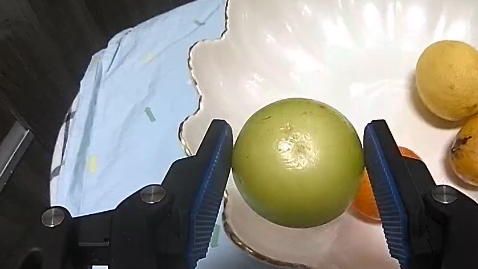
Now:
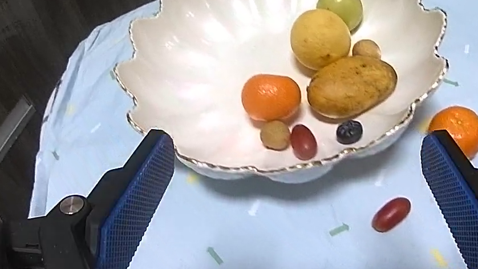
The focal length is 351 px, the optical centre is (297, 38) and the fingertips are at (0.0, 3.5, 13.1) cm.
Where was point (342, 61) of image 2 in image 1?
out of view
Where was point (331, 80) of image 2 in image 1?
out of view
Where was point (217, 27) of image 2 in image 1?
[300, 49]
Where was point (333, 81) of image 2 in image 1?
out of view
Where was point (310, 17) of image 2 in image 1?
[453, 55]
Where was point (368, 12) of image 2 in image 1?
out of view
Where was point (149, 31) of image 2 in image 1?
[218, 55]
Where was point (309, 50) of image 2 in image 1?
[454, 99]
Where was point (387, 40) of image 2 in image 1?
out of view
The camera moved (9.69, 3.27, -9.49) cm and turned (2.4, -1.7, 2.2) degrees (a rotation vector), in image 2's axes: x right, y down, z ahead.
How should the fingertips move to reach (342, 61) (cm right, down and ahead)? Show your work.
In image 1: out of view, so can't triangulate
Depth ≈ 28.7 cm
Right of the camera = (x - centre x) · depth / focal length = (342 - 297) · 28.7 / 351 = 3.7 cm
Down from the camera = (y - centre y) · depth / focal length = (61 - 38) · 28.7 / 351 = 1.9 cm
Offset = (right, down, depth) - fingertips = (3.7, 1.9, 28.7) - (0.0, 3.5, 13.1) = (3.7, -1.6, 15.6) cm
Would the fingertips close on that exact spot? no
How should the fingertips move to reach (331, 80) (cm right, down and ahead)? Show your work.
In image 1: out of view, so can't triangulate
Depth ≈ 27.0 cm
Right of the camera = (x - centre x) · depth / focal length = (331 - 297) · 27.0 / 351 = 2.6 cm
Down from the camera = (y - centre y) · depth / focal length = (80 - 38) · 27.0 / 351 = 3.2 cm
Offset = (right, down, depth) - fingertips = (2.6, 3.2, 27.0) - (0.0, 3.5, 13.1) = (2.6, -0.3, 13.9) cm
Would the fingertips close on that exact spot? no
